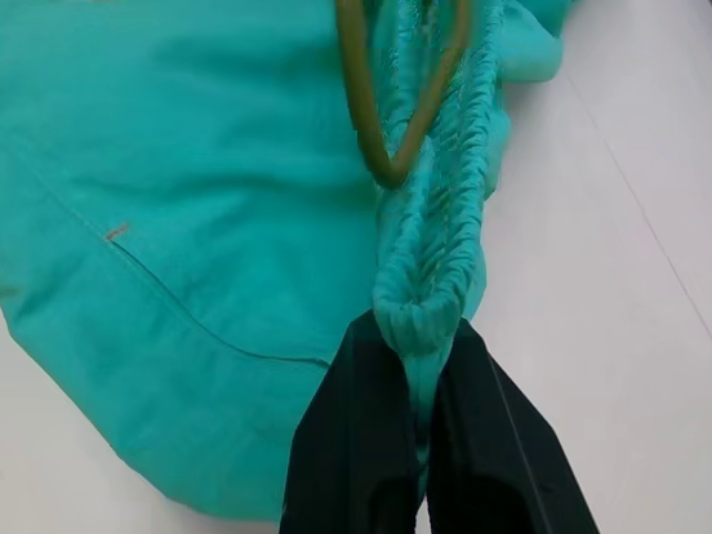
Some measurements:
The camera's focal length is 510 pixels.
### delta depth point 623,401 vs point 182,317 (centimetres)?
approximately 10.4 centimeters

### From where the camera is, is point 167,75 the more distant one compared to point 507,394? (Y/N)
Y

### What distance is point 363,379 from the camera at (centimetres)?
approximately 6.5 centimeters

